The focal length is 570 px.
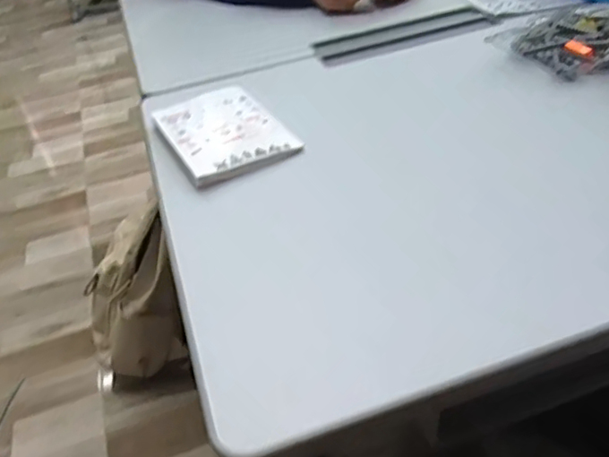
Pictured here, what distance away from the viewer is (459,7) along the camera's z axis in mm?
779

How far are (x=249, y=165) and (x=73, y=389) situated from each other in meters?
0.83

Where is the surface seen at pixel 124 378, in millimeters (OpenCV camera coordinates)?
(-341, 283, 1084)

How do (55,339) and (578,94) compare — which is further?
(55,339)

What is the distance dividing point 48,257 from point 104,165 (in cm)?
38.2

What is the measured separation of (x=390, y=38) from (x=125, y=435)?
82.7 centimetres

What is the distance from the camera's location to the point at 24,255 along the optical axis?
1.43 m

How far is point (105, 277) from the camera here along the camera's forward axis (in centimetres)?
103.5

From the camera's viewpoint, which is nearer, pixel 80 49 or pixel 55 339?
pixel 55 339

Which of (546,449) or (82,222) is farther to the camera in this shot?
(82,222)

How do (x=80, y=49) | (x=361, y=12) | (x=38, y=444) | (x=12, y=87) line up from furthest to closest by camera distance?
(x=80, y=49)
(x=12, y=87)
(x=38, y=444)
(x=361, y=12)

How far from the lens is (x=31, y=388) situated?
1127mm

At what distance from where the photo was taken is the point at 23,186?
168.2 centimetres

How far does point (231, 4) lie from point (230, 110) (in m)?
0.39

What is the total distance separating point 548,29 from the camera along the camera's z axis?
2.135 feet

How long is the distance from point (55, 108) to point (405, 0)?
1645mm

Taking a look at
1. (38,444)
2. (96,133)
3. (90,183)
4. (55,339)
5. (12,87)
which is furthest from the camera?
(12,87)

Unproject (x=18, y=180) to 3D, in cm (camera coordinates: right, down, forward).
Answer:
(-84.7, -14.2, 169.7)

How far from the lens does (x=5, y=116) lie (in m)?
2.08

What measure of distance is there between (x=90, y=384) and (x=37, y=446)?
146mm

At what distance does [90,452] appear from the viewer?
39.71 inches

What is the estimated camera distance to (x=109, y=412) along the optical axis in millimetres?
1058

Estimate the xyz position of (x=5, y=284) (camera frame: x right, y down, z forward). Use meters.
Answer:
(-0.714, 0.134, 1.372)
